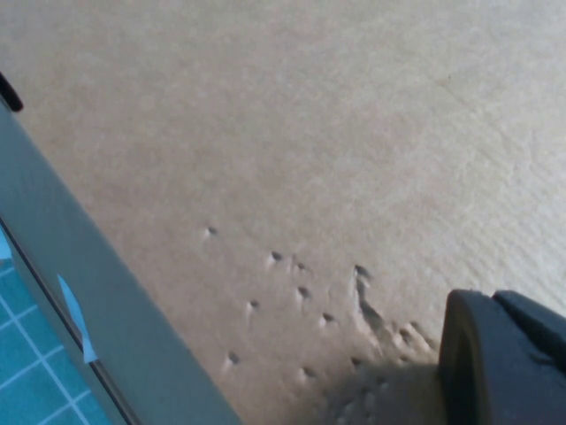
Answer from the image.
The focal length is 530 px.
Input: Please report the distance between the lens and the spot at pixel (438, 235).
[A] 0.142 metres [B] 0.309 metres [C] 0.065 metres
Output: [A] 0.142 metres
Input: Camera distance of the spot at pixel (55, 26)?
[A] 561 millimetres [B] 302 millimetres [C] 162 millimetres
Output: [C] 162 millimetres
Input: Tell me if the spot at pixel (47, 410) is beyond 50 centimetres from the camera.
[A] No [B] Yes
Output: [A] No
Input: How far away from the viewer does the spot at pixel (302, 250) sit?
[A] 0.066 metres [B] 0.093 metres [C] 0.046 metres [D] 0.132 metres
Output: [D] 0.132 metres
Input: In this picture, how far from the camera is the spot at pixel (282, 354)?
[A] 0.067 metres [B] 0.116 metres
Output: [B] 0.116 metres
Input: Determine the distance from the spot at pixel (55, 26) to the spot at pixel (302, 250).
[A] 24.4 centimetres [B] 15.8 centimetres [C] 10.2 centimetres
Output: [C] 10.2 centimetres
